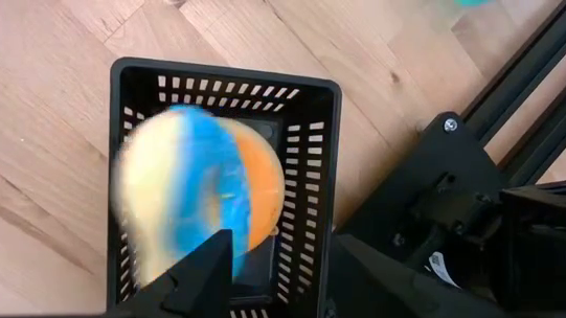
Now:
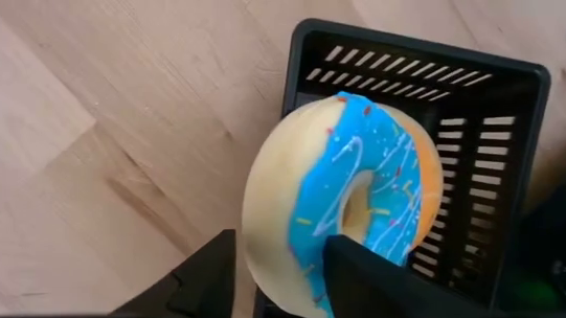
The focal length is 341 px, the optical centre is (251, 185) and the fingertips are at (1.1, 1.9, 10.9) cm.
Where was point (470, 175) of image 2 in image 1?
[305, 172]
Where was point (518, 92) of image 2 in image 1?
[324, 101]
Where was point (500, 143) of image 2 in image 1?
[318, 144]
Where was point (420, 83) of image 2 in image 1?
[252, 98]
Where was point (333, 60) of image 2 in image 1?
[166, 85]
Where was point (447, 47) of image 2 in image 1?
[248, 71]
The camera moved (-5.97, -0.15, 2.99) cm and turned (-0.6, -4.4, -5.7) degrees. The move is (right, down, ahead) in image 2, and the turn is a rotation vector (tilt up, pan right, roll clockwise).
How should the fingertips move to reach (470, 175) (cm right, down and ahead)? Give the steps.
In image 1: (305, 172)
Lens distortion: small
Without the rotation = (305, 172) rotated by (0.6, 4.4, 5.7) degrees = (333, 175)
Parallax in x = 333 - 470 = -137 px
Pixels from centre = 333 - 251 = 82 px
Depth = (focal length × move right - pixels from centre × move ahead) / parallax = (341 × (-5.97) - 82 × 2.99) / (-137) = (-2035.77 - 245.18) / (-137) = -2280.95 / (-137) = 16.6 cm
Right of the camera = (x - centre x) × depth / focal length = (470 - 251) × 16.6 / 341 = 10.7 cm
Down from the camera = (y - centre y) × depth / focal length = (175 - 185) × 16.6 / 341 = -0.5 cm
Offset = (right, down, depth) - fingertips = (10.7, -0.5, 16.6) - (1.1, 1.9, 10.9) = (9.6, -2.4, 5.7) cm
Between the fingers? no
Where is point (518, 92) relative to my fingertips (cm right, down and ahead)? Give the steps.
In image 1: (324, 101)
Lens distortion: small
Without the rotation = (324, 101) rotated by (0.6, 4.4, 5.7) degrees = (361, 105)
Parallax in x = 361 - 518 = -157 px
Pixels from centre = 361 - 251 = 110 px
Depth = (focal length × move right - pixels from centre × move ahead) / parallax = (341 × (-5.97) - 110 × 2.99) / (-157) = (-2035.77 - 328.9) / (-157) = -2364.67 / (-157) = 15.1 cm
Right of the camera ≈ 12.0 cm
Down from the camera ≈ -4.2 cm
Offset = (right, down, depth) - fingertips = (12.0, -4.2, 15.1) - (1.1, 1.9, 10.9) = (10.9, -6.1, 4.2) cm
Between the fingers? no
